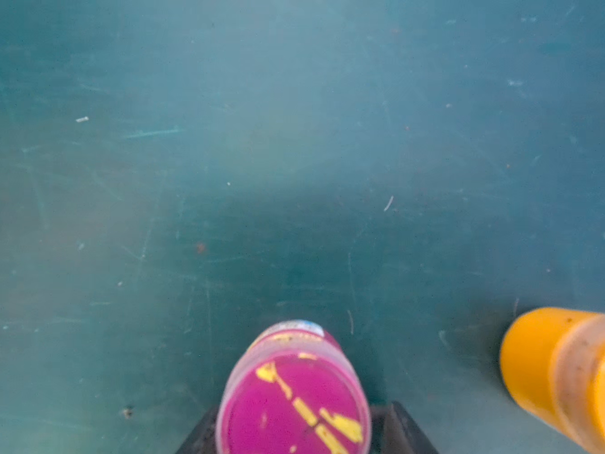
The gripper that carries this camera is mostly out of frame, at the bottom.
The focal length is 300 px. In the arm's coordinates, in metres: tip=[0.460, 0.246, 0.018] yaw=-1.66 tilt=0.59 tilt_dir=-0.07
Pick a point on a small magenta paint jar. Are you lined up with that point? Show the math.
Small magenta paint jar: pixel (294, 416)
Where the gripper would land: (300, 426)
Gap right in the picture ≈ -0.001 m
Gap up in the picture ≈ 0.017 m
Picture right, in the arm's axes = (cos(yaw), sin(yaw)) = (cos(-1.66), sin(-1.66)) = (-0.089, -0.996)
Picture up, in the arm's axes = (-sin(yaw), cos(yaw)) = (0.996, -0.089)
Move = gap right × picture right + gap up × picture up = -0.001 × (-0.089, -0.996) + 0.017 × (0.996, -0.089) = (0.017, -0.001) m
New position = tip + move = (0.460, 0.246) + (0.017, -0.001) = (0.477, 0.245) m
Length of the move = √(0.017² + (-0.001)²) = 0.017 m
Lined up (within 0.02 m)? 0.017 < 0.02, so yes
